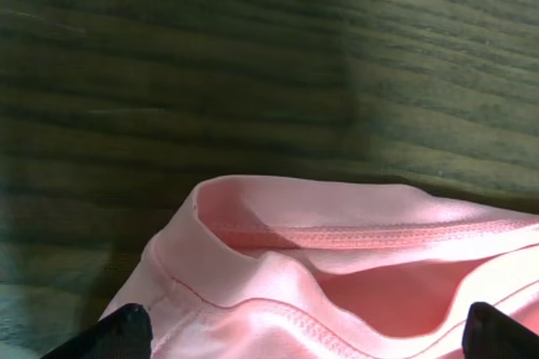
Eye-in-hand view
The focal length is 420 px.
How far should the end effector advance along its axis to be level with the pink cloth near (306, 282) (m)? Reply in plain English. The gripper's remaining advance to be level with the pink cloth near (306, 282) is 0.027 metres.
